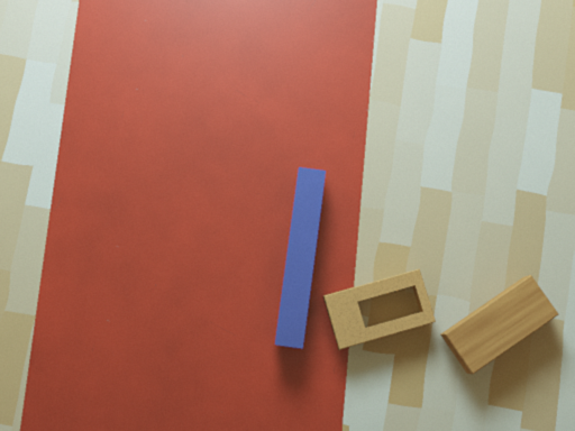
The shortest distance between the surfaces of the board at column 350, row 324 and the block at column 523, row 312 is 9mm.
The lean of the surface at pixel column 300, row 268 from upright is 90°.
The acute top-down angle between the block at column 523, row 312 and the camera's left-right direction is 34°.
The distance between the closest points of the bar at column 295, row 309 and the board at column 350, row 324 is 9mm.
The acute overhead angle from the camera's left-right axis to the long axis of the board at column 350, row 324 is 16°.
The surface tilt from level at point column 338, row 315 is 0°.
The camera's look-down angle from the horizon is 81°.
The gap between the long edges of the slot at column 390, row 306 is 17mm.
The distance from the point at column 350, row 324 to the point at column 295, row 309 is 36mm.
